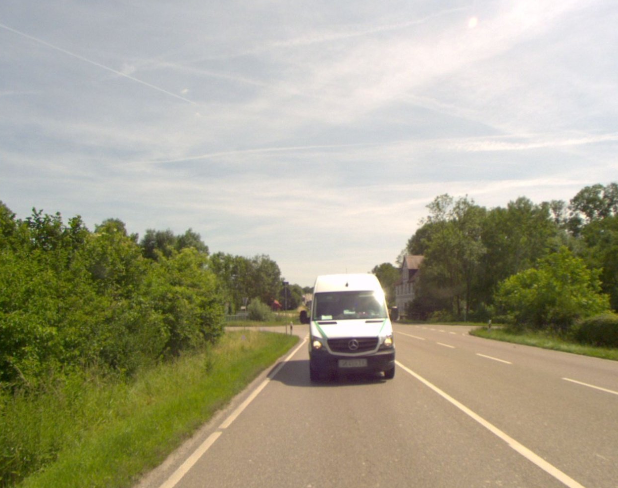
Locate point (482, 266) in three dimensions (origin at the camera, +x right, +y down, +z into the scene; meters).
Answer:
(21.67, 2.93, 55.31)

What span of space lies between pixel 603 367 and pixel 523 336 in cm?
1332

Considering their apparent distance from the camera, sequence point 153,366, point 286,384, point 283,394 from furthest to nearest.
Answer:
point 153,366, point 286,384, point 283,394

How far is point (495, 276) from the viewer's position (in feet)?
170

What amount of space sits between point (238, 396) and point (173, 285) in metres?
11.4

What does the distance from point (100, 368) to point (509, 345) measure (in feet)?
58.0

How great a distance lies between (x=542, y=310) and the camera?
25.5 m

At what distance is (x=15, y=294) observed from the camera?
8966 mm

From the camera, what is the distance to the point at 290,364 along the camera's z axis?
1439 cm

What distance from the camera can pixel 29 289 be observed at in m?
9.34

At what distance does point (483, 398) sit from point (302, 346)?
14.6 m

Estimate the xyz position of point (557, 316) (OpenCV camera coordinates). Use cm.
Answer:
(1365, 397, 2377)

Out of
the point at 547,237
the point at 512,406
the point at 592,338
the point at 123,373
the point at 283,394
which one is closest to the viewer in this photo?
the point at 512,406

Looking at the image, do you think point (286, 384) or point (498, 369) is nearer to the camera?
point (286, 384)

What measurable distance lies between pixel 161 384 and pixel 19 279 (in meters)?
4.20

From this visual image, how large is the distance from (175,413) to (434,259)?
2457 inches

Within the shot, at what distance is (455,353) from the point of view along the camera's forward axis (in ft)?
54.9

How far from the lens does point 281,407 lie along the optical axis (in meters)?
7.78

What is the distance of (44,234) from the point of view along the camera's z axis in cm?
1076

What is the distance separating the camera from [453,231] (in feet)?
210

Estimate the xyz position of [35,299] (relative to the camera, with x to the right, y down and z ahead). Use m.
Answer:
(-4.84, 1.03, 8.18)

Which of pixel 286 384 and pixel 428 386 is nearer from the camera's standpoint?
pixel 428 386

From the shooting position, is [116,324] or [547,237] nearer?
[116,324]
